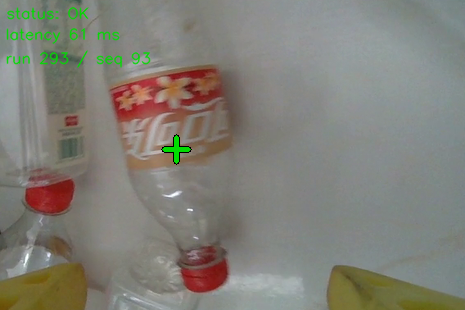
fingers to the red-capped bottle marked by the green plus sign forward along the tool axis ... 7.5 cm
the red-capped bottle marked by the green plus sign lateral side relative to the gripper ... left
